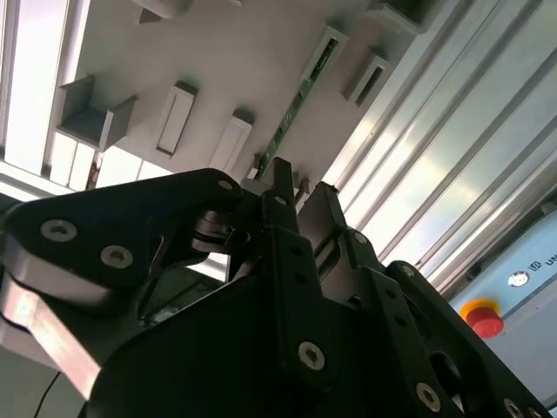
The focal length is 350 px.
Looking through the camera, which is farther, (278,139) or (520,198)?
(520,198)

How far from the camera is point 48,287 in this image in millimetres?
67

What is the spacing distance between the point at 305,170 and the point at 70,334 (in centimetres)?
23.9

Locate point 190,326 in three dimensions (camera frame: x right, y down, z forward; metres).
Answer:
(-0.017, 0.024, 0.068)

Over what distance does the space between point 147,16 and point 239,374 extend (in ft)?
0.721

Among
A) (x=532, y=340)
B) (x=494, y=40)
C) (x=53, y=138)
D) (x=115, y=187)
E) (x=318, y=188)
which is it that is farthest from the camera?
(x=532, y=340)

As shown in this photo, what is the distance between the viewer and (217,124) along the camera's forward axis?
0.269 metres

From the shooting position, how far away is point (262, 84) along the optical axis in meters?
0.253

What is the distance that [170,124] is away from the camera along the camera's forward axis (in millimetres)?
264

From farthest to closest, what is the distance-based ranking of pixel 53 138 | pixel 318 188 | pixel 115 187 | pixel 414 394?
pixel 53 138 > pixel 318 188 > pixel 115 187 > pixel 414 394

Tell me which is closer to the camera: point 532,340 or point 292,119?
point 292,119

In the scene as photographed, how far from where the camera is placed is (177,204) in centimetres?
9.5

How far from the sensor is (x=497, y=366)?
0.090 m

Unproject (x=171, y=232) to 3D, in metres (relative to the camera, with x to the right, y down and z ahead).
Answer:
(-0.029, 0.007, 0.094)

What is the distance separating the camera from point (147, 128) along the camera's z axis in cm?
27.3

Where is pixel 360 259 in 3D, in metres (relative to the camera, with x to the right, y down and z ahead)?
(0.028, 0.017, 0.114)

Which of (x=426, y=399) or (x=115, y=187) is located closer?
(x=426, y=399)

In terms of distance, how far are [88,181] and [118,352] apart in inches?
11.76

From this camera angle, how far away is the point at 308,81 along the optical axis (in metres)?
0.240

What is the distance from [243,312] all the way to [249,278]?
0.012 meters

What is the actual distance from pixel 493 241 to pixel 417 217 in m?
0.082

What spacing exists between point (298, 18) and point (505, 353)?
389 mm

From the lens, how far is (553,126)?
10.59 inches
